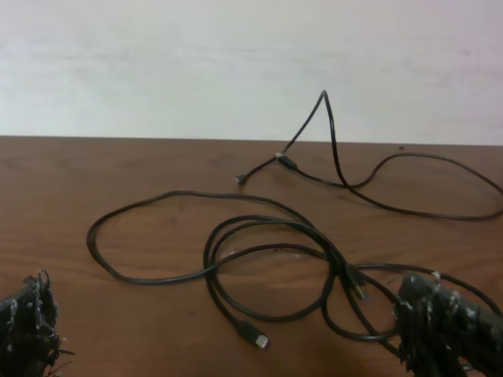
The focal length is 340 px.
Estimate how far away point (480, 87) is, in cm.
57.3
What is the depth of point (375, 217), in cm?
40.6
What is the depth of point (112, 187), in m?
0.461
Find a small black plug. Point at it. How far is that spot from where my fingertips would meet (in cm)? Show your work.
Where the fingertips would meet: at (218, 311), depth ≈ 9.5 cm
Small black plug: at (250, 334), depth ≈ 26.5 cm
Forward = object depth - fingertip depth = 26.5 - 9.5 = 17.0 cm
Right of the fingertips ≈ 2.5 cm
Down from the fingertips ≈ 8.1 cm
Total distance = √(forward² + right² + down²) = √(17.0² + 2.5² + 8.1²) = 19.0 cm
